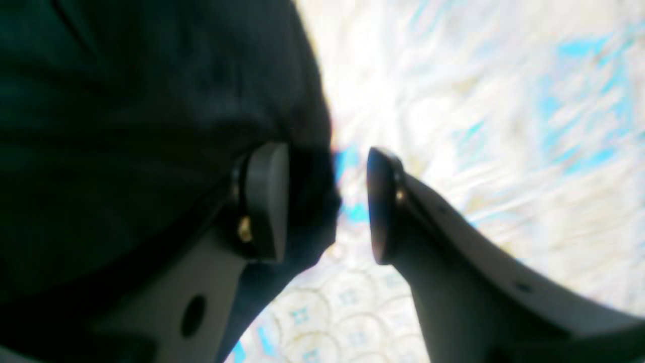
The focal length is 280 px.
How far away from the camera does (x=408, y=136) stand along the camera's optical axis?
150 millimetres

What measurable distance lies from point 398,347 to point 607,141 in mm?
193

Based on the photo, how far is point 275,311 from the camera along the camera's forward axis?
0.150 metres

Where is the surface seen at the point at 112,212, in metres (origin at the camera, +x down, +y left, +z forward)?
(0.013, 0.091, 0.118)

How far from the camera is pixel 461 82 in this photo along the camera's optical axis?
0.152 metres

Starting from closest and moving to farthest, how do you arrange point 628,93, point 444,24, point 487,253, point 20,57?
point 487,253
point 20,57
point 444,24
point 628,93

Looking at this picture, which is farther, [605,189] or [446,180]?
[605,189]

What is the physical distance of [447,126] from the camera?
15.4 cm

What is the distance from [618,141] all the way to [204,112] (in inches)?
10.22

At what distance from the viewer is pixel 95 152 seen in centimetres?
11.3

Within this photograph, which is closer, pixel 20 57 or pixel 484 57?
pixel 20 57

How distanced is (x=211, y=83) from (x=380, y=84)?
3.21 inches

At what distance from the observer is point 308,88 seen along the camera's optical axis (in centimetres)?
12.6

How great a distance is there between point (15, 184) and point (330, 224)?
0.136m

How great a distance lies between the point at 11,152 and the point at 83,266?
0.178 feet

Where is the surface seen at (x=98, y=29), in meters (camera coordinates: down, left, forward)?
(-0.059, 0.086, 0.105)

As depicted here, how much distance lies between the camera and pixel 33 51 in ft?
0.341

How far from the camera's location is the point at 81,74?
0.352 feet

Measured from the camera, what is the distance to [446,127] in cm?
15.4

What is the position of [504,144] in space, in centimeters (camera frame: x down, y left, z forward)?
(-2.2, -10.8, 16.4)

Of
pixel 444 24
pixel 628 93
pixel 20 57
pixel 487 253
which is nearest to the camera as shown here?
pixel 487 253

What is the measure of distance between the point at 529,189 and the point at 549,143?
0.031 meters
